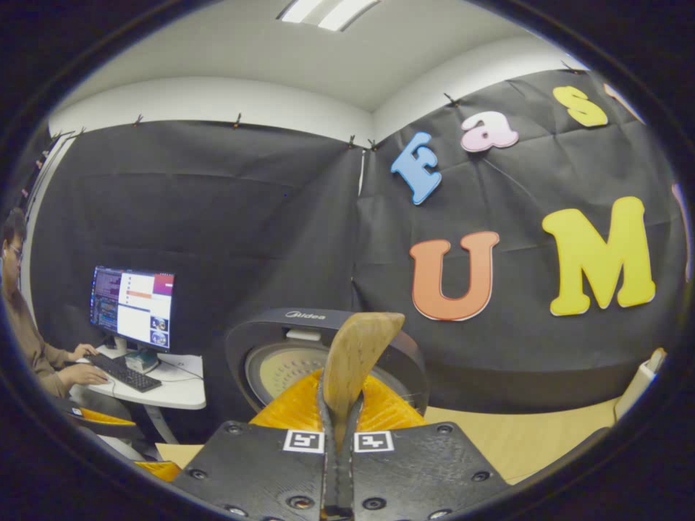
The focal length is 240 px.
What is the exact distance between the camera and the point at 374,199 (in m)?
1.16

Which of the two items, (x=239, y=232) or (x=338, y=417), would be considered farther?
(x=239, y=232)

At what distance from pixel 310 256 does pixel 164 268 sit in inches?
29.79

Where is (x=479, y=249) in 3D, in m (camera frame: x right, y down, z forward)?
(0.424, -0.050, 0.681)

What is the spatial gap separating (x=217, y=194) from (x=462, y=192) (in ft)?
3.88

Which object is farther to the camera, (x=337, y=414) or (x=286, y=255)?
(x=286, y=255)

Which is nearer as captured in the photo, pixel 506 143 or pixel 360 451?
pixel 360 451

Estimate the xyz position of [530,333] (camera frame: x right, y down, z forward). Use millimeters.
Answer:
(506, 207, 477)

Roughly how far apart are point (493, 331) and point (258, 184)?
1.27 metres

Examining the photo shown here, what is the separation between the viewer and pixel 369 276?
107.1 cm

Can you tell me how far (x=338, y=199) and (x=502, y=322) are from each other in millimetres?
979

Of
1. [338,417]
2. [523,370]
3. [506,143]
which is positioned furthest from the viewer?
[506,143]

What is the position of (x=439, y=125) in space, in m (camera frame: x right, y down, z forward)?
(0.433, -0.728, 0.887)

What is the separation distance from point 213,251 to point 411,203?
98.0 cm

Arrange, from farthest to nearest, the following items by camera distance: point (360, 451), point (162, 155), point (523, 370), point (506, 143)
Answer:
point (162, 155) → point (506, 143) → point (523, 370) → point (360, 451)

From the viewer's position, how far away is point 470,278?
688 mm

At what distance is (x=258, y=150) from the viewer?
1.17 metres

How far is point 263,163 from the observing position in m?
1.15

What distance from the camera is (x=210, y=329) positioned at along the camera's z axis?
99.5cm

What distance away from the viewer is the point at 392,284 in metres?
0.96

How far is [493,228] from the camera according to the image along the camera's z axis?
64.9cm

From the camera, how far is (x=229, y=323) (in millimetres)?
1014

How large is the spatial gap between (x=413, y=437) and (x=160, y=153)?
61.50 inches
